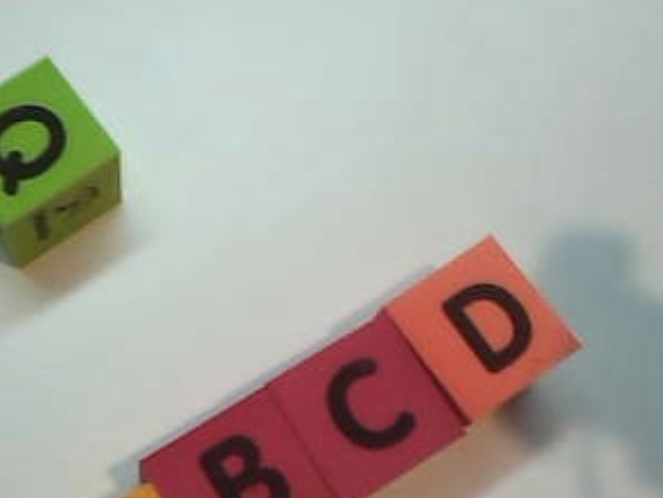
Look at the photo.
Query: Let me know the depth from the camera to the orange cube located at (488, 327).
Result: 14.7in
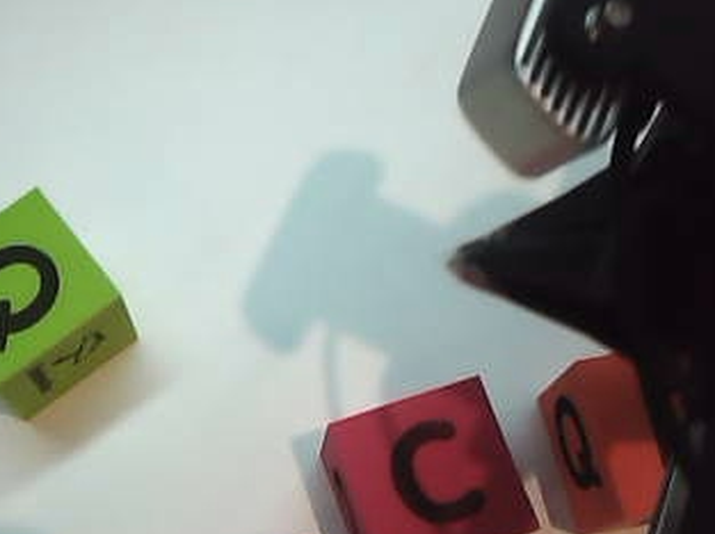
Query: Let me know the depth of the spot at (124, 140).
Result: 16.1in
